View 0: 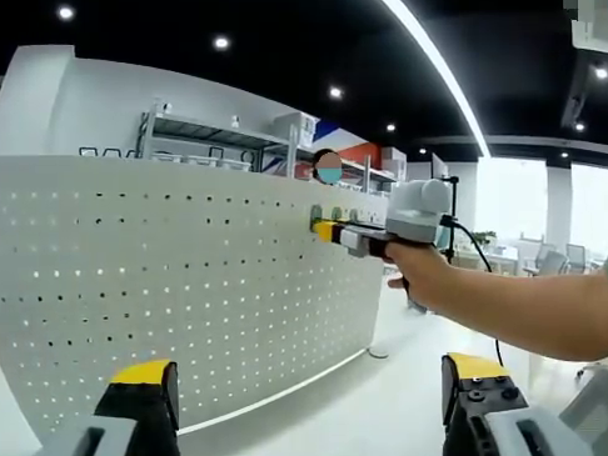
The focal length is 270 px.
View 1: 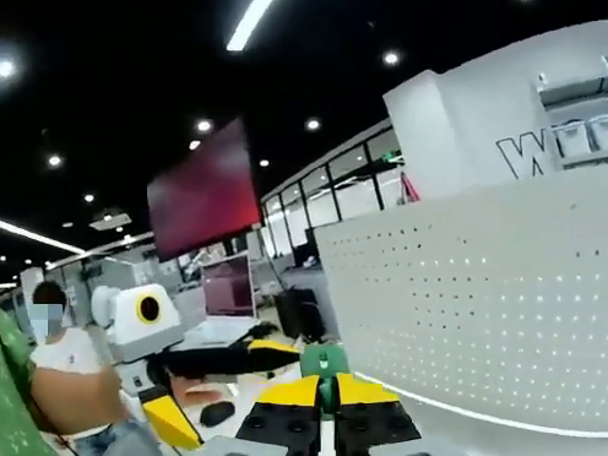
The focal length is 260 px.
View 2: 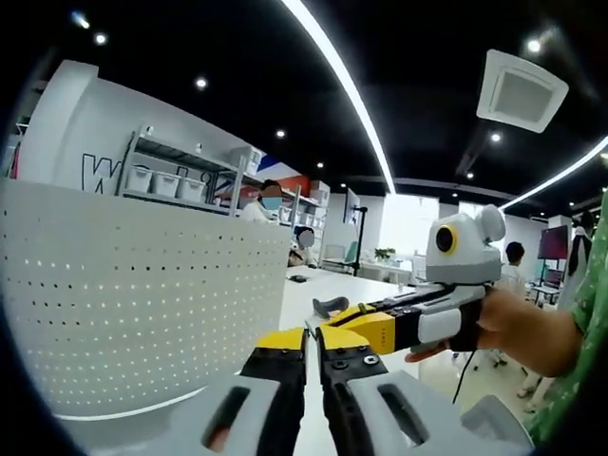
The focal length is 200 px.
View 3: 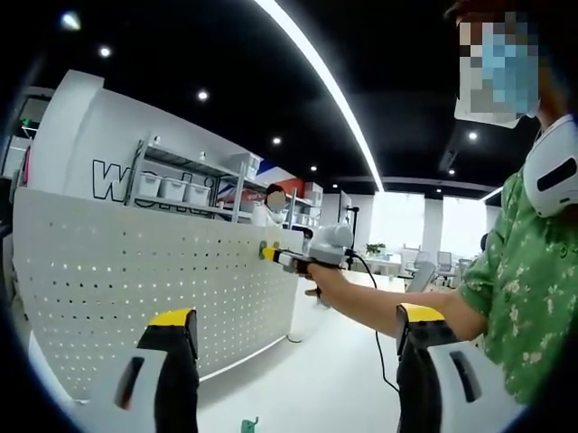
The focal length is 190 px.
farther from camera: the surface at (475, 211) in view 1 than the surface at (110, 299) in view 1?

yes

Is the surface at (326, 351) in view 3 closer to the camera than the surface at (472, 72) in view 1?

yes

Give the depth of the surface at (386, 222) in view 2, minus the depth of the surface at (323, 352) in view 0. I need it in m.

4.86 m

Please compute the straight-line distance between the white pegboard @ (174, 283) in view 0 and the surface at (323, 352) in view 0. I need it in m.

0.33 m

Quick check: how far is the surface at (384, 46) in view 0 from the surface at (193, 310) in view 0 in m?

3.08 m

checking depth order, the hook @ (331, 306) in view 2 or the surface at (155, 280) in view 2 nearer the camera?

the surface at (155, 280) in view 2

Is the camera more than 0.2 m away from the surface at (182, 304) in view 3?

yes

